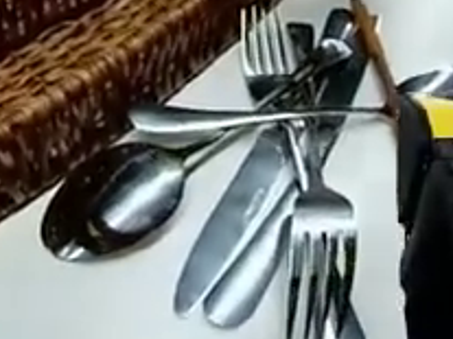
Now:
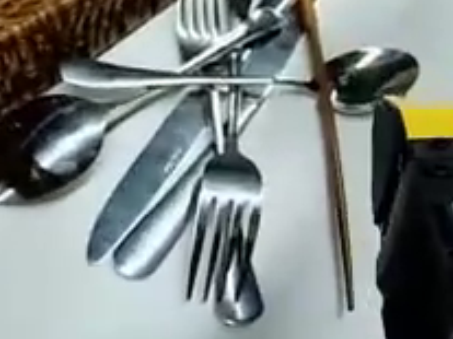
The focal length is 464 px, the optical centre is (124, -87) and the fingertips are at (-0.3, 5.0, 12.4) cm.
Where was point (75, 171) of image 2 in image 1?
[156, 221]
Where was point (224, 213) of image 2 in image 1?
[318, 248]
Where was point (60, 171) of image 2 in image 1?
[139, 222]
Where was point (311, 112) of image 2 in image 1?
[387, 138]
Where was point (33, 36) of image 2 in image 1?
[102, 84]
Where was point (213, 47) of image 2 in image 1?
[283, 82]
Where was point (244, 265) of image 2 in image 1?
[342, 301]
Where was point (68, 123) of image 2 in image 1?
[143, 172]
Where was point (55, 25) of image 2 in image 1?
[123, 71]
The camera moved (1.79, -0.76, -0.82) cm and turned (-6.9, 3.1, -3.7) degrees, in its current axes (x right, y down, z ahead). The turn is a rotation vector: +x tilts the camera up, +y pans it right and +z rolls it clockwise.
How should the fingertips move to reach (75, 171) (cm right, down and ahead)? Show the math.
Match in image 1: (156, 221)
Lens distortion: too large to triangulate
Estimated depth ≈ 17.6 cm
Right of the camera ≈ -2.1 cm
Down from the camera ≈ 11.1 cm
From the fingertips = (right, down, depth) − fingertips = (-2.1, 11.1, 17.6) − (-0.3, 5.0, 12.4) = (-1.8, 6.1, 5.2) cm
Would closing now pinch that exact spot? no
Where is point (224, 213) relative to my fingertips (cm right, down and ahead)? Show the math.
Match in image 1: (318, 248)
Lens distortion: too large to triangulate
Estimated depth ≈ 15.5 cm
Right of the camera ≈ 4.0 cm
Down from the camera ≈ 12.1 cm
From the fingertips = (right, down, depth) − fingertips = (4.0, 12.1, 15.5) − (-0.3, 5.0, 12.4) = (4.3, 7.1, 3.1) cm
Would closing now pinch that exact spot? no
